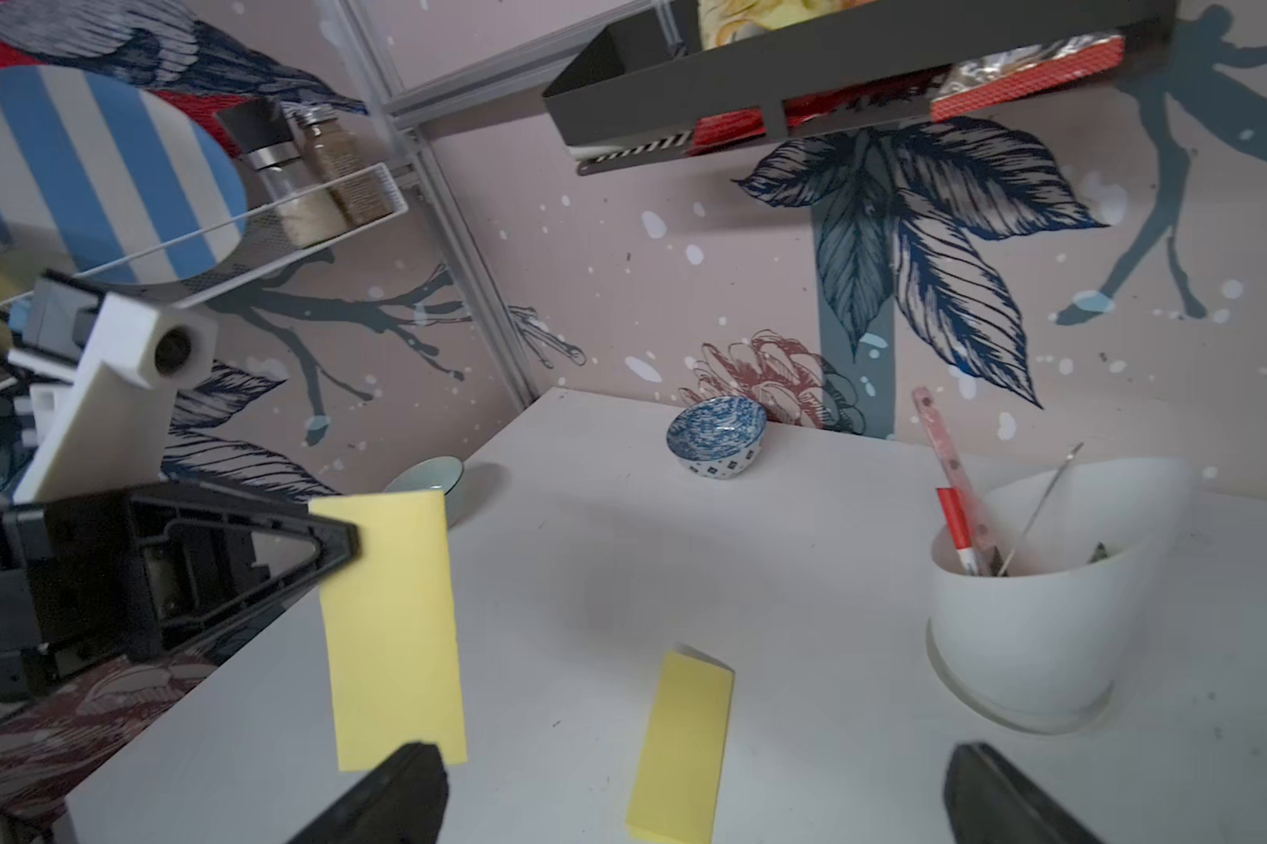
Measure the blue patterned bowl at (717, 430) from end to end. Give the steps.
True size ≈ 11.5 cm
Edge pixels: (666, 437), (762, 437)
Size in pixels = 762 - 666 = 96 px
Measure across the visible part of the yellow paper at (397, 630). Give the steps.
True size ≈ 5.9 cm
Edge pixels: (325, 637), (455, 625)
Size in pixels = √((455 - 325)² + (637 - 625)²) = 131 px
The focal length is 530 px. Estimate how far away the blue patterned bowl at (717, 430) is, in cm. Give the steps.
Depth = focal length · true size / size in pixels = 530 · 11.5 / 96 = 63.5 cm
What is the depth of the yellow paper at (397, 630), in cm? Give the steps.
Depth = focal length · true size / size in pixels = 530 · 5.9 / 131 = 23.9 cm
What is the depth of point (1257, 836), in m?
0.29
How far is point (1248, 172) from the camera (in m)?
0.38
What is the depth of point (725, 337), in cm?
68.9
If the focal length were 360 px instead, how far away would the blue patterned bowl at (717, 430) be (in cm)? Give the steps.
Depth = focal length · true size / size in pixels = 360 · 11.5 / 96 = 43.1 cm
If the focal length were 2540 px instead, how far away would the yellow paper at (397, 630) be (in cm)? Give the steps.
Depth = focal length · true size / size in pixels = 2540 · 5.9 / 131 = 114.4 cm
